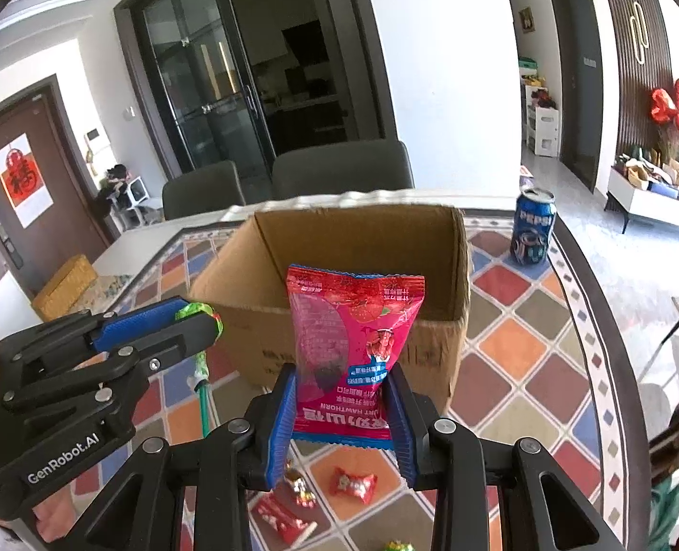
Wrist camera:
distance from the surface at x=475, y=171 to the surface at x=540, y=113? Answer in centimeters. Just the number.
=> 226.9
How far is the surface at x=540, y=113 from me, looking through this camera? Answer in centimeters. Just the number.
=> 230.0
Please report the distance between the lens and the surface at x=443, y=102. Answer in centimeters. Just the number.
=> 108.1
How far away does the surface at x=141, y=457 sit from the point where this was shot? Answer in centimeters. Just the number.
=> 5.5
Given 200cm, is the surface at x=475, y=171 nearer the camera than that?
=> yes
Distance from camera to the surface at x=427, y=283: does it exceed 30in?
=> no
